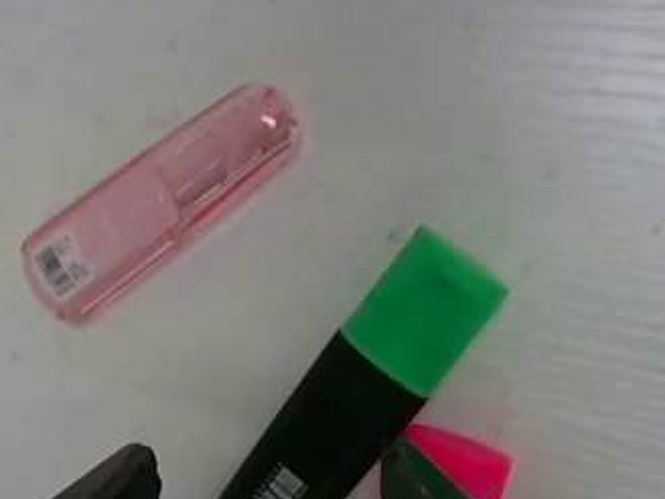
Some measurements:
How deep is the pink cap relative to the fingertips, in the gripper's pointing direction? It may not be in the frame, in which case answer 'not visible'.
0.02 m
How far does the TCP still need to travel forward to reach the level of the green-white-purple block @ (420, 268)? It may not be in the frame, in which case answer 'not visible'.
not visible
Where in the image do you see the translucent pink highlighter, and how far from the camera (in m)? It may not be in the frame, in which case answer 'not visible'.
(161, 199), 0.21 m
